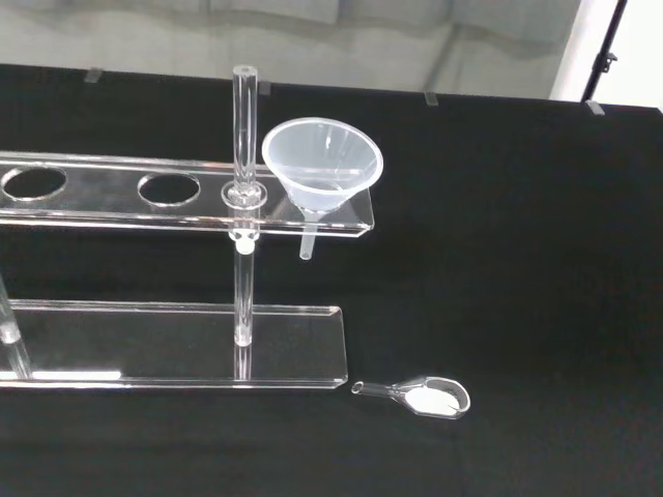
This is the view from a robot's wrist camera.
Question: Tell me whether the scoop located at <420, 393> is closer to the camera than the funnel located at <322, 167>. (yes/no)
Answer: no

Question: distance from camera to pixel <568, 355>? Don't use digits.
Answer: six hundred fifty millimetres

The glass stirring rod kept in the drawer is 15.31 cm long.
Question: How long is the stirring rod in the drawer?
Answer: The stirring rod in the drawer is 15.31 cm long.

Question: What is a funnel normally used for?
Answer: Pouring things into narrow openings

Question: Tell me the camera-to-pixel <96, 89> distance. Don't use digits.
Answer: nine hundred forty-five millimetres

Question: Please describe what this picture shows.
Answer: A clear rack holding a translucent funnel stands on a black surface, with a small transparent scoop of white material lying beside it and a pale curtain behind.

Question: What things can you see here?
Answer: I can see a clear plastic rack with round holes, a funnel, and a small clear scoop holding something white, all on a black cloth.

